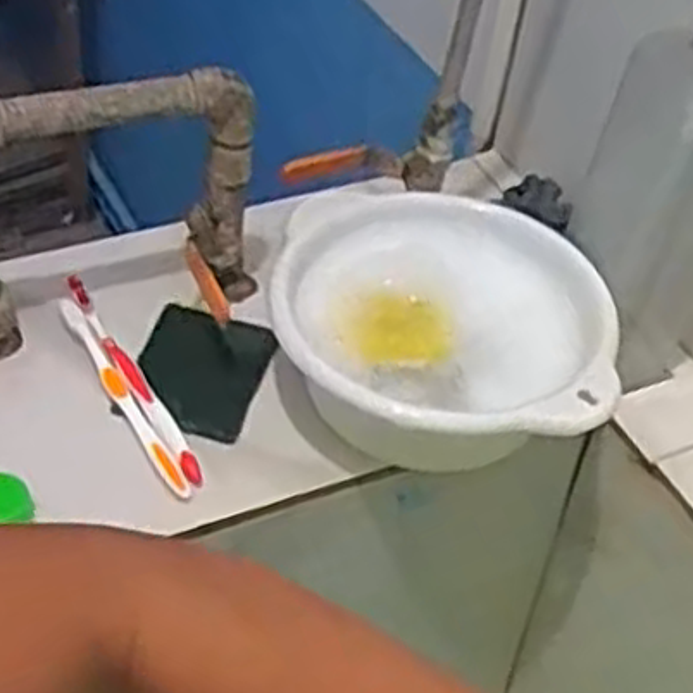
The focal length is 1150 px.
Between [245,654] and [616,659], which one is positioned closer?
[245,654]

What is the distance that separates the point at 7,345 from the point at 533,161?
16.69 inches

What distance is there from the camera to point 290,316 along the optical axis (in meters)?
0.692

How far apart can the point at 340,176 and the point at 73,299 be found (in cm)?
20.6

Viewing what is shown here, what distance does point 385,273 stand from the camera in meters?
0.741

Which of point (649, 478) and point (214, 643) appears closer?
point (214, 643)

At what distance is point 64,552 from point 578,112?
630 mm

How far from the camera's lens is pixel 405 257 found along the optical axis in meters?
0.741

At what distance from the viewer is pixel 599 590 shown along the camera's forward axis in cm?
79.6

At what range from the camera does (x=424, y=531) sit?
2.482ft

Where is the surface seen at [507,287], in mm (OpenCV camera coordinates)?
(102, -36, 740)

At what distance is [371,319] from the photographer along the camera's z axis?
71.2 centimetres

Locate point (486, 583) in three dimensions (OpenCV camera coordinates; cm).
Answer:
(9.8, 16.7, 79.5)

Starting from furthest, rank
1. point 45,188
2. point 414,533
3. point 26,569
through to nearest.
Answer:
point 45,188 → point 414,533 → point 26,569

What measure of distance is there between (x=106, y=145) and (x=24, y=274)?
4.245ft

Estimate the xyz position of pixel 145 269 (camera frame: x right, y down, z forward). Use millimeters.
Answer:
(-141, -53, 804)

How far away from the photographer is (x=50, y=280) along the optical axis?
0.771 m

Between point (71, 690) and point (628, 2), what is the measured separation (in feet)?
2.123

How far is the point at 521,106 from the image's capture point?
0.913 m

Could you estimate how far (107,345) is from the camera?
73.9 centimetres

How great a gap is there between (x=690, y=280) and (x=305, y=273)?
0.787 feet

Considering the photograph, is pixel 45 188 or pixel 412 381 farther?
pixel 45 188

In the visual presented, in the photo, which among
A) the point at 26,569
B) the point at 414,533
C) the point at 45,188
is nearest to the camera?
the point at 26,569
